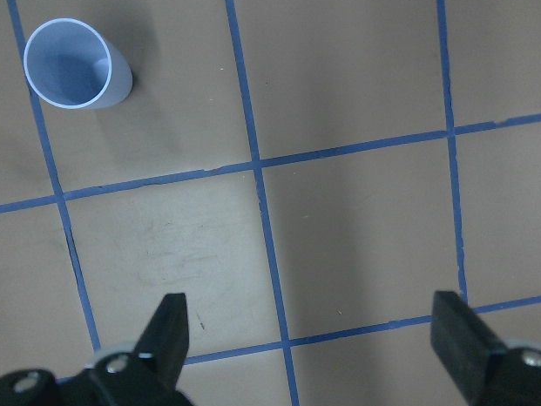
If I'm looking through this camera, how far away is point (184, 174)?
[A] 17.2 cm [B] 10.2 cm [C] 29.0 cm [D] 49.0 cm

D

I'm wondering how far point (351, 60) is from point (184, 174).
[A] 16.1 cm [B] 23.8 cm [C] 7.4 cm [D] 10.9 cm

B

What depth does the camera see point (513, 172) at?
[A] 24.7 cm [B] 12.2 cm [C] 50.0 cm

C

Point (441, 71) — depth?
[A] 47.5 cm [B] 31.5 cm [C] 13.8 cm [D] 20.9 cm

A

